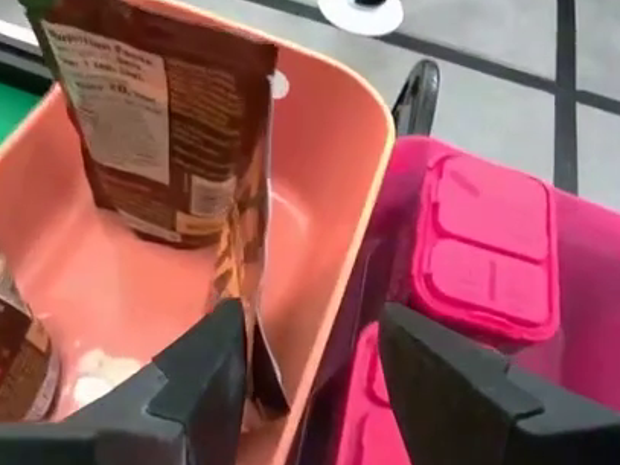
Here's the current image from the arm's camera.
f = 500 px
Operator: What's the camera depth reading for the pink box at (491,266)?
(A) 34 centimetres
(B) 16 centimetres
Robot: B
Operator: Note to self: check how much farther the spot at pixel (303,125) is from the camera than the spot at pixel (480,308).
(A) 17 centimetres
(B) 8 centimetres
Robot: B
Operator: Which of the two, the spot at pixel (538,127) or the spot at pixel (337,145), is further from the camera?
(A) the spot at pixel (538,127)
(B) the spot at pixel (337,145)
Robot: A
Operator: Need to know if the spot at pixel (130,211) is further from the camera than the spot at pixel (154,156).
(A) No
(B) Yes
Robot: B
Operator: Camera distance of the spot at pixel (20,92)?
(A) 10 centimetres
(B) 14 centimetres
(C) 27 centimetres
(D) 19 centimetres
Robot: C
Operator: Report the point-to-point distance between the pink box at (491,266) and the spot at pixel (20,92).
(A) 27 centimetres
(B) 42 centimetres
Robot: A
